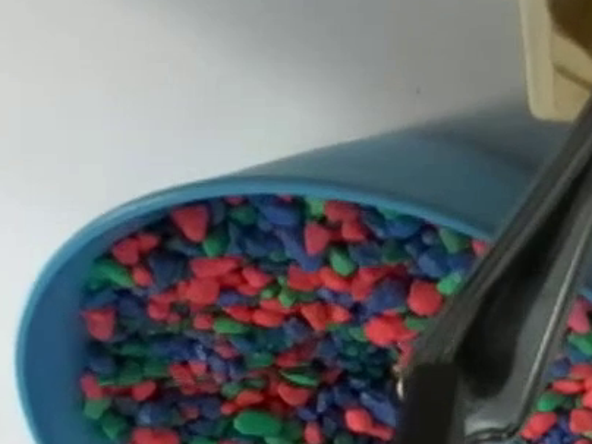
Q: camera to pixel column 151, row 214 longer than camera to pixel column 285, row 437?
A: no
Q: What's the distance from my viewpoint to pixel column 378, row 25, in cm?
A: 25.9 centimetres
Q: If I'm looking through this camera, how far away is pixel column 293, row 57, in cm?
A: 27.4 centimetres
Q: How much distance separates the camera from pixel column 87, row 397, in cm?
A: 29.1 centimetres
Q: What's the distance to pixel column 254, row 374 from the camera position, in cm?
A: 29.1 centimetres
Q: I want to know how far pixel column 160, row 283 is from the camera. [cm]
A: 25.4 centimetres
